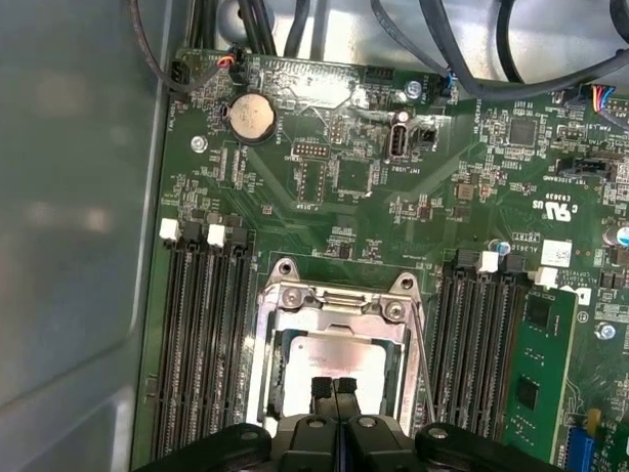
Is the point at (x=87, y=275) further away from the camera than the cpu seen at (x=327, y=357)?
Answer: Nope
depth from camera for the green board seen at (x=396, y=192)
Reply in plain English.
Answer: It's roughly 18.6 cm from the lens.
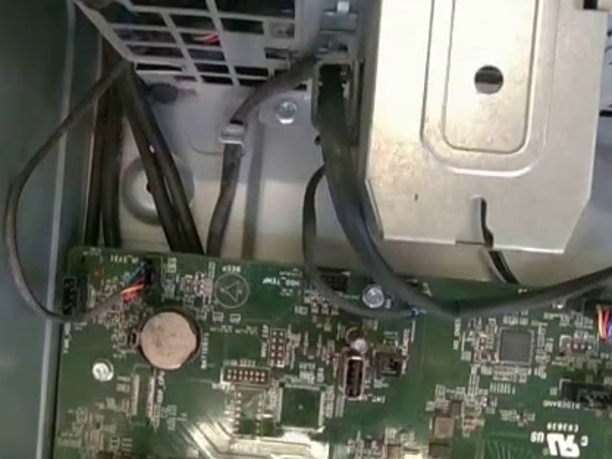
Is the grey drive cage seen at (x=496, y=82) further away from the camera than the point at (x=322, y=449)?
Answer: Nope
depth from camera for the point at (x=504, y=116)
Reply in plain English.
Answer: It's roughly 12.7 cm from the lens.
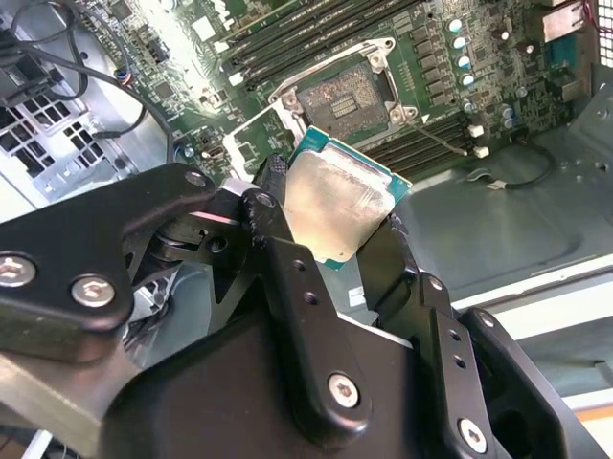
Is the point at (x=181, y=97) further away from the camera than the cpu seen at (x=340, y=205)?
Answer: Yep
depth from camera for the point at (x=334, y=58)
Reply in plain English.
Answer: It's roughly 27.8 cm from the lens.
